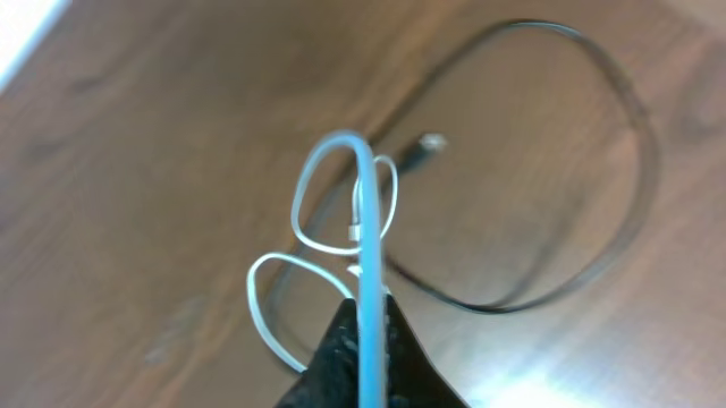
Q: depth from camera for point column 28, row 142
A: Around 37 cm.
Q: what is distance of point column 120, row 217 to the camera
A: About 36 cm.
Q: Relative to the camera, is point column 102, row 17 nearer than point column 580, row 56? (Y/N)
A: N
Q: What's the distance to point column 175, row 297 from the camera position?
A: It's roughly 35 cm from the lens.
Q: So how far is point column 120, row 217 from point column 580, row 56?
A: Approximately 46 cm.
Q: Report the depth value at point column 264, row 363.
A: Close to 33 cm.
Q: If I'm looking through this camera, how far away is point column 639, row 325?
A: Point column 639, row 325 sits about 30 cm away.
